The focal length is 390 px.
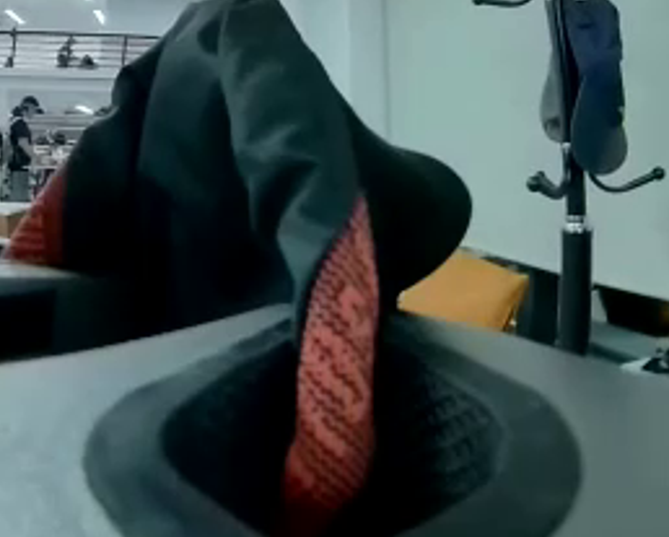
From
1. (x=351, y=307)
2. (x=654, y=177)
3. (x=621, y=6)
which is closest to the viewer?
(x=351, y=307)

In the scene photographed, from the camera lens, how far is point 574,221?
56.3cm

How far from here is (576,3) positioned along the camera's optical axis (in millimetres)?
437

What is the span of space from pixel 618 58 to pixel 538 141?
0.69 meters

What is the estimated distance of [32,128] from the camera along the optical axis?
358.3 centimetres

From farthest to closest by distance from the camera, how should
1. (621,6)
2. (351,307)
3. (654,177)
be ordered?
(621,6), (654,177), (351,307)

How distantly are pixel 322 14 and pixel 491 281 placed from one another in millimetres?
2116

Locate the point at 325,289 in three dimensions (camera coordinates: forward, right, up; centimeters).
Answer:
(9.1, -0.2, -0.5)

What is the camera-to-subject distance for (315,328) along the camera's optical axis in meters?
0.09

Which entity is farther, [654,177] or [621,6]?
[621,6]

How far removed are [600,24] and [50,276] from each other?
0.65m

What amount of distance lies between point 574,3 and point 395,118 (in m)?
1.51

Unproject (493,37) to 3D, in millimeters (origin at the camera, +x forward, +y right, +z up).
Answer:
(1106, 560, 747)

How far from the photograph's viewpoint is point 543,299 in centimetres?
132.2

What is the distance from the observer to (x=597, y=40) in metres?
0.42

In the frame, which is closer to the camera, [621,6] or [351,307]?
[351,307]

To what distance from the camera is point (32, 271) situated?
0.11 meters

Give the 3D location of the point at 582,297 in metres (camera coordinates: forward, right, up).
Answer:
(0.585, 0.384, -0.068)

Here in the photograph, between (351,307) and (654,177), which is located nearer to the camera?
(351,307)

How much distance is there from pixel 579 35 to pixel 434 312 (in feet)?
2.71

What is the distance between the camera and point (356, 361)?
0.297 ft

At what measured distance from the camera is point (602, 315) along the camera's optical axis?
1634 mm
